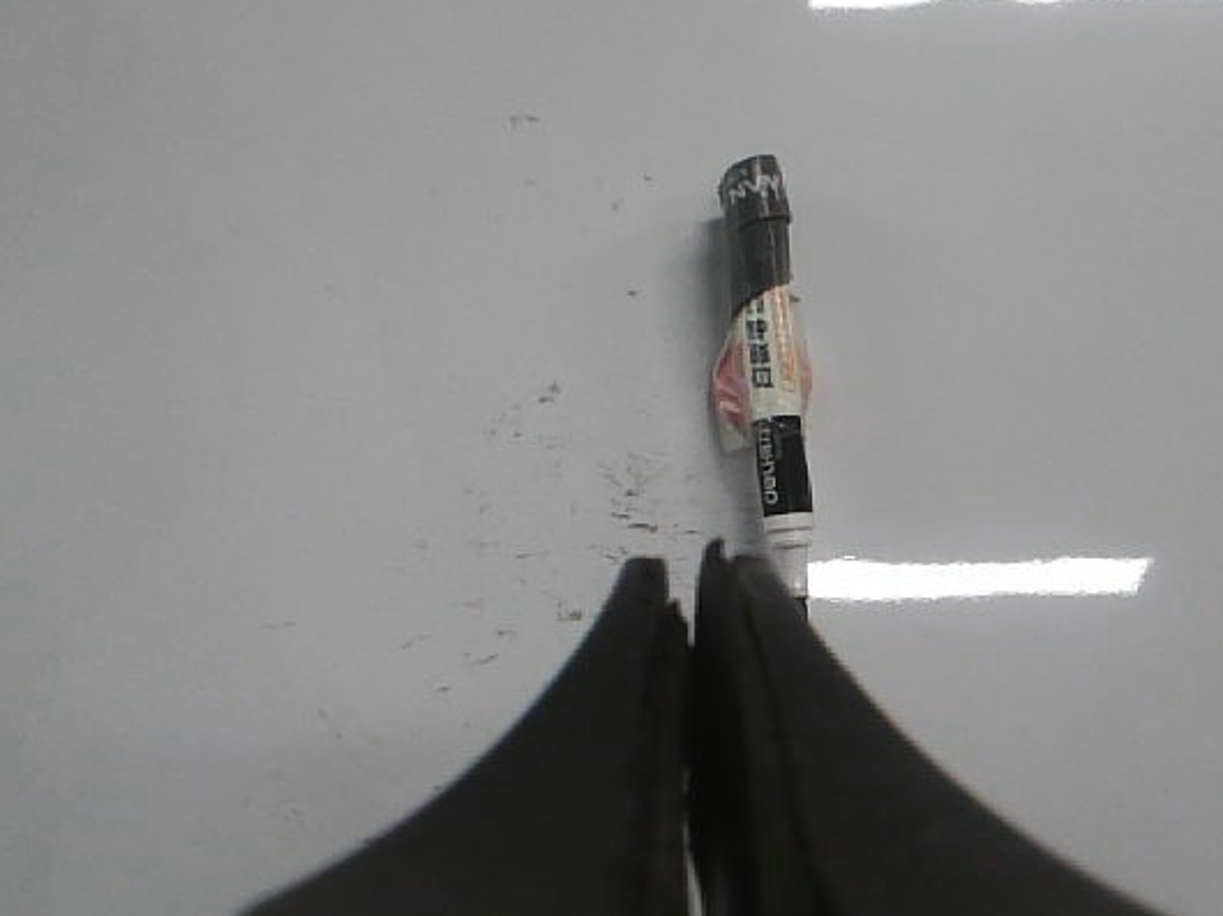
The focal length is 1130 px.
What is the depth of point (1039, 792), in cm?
32.5
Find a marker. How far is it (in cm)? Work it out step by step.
Position in the image: (760, 379)
Edge pixels: (762, 155), (762, 520)
Apparent span = 520 - 155 = 365 px
Actual span ≈ 10.7 cm
Depth = focal length * actual span / apparent span = 1130 * 10.7 / 365 = 33.1 cm
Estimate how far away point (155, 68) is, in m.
0.37
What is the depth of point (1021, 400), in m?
0.35
